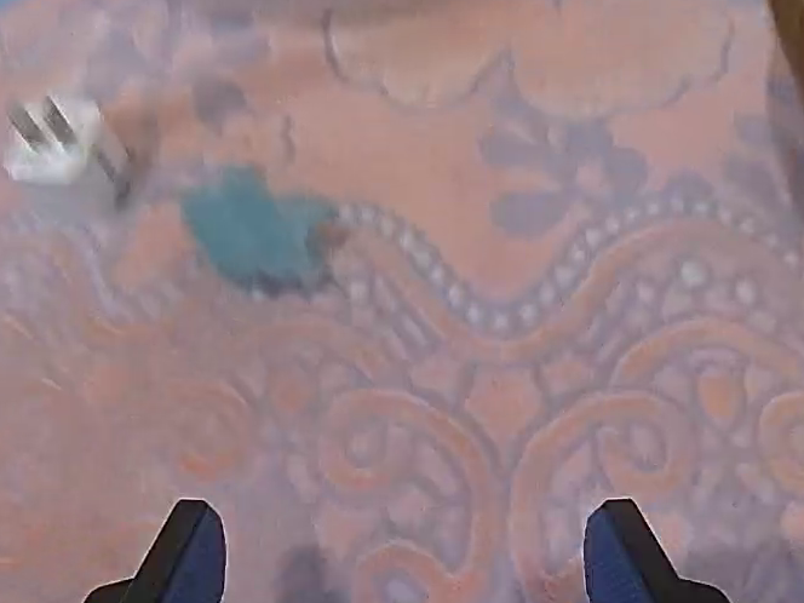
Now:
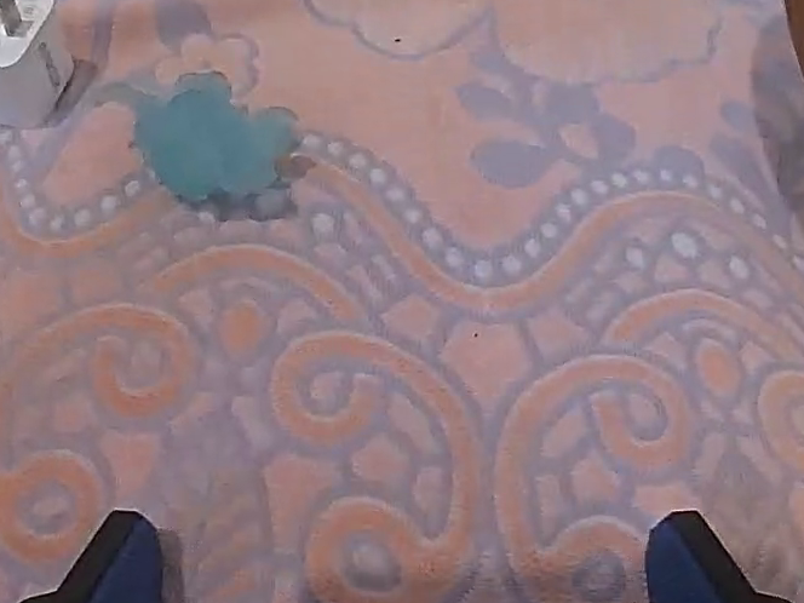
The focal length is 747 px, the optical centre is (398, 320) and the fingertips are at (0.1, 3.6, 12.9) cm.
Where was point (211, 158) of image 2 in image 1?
[251, 247]
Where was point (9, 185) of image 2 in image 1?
[85, 278]
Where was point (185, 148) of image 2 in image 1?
[230, 236]
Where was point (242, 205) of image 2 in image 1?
[286, 281]
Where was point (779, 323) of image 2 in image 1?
[784, 344]
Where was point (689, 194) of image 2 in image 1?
[699, 221]
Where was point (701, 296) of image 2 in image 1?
[706, 324]
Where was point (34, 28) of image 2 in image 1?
[85, 141]
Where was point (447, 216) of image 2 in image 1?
[469, 271]
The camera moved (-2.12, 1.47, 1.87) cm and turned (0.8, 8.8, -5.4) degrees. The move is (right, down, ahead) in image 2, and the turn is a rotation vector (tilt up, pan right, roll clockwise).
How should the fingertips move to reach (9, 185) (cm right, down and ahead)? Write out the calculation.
Match in image 1: (85, 278)
Lens distortion: too large to triangulate
Depth by eye ≈ 16.6 cm
Right of the camera ≈ -9.7 cm
Down from the camera ≈ -3.4 cm
Offset = (right, down, depth) - fingertips = (-9.7, -3.4, 16.6) - (0.1, 3.6, 12.9) = (-9.8, -7.0, 3.7) cm
Between the fingers? no
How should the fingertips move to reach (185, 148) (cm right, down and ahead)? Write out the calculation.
Match in image 1: (230, 236)
Lens distortion: too large to triangulate
Depth by eye ≈ 15.3 cm
Right of the camera ≈ -4.6 cm
Down from the camera ≈ -3.7 cm
Offset = (right, down, depth) - fingertips = (-4.6, -3.7, 15.3) - (0.1, 3.6, 12.9) = (-4.7, -7.3, 2.4) cm
Between the fingers? no
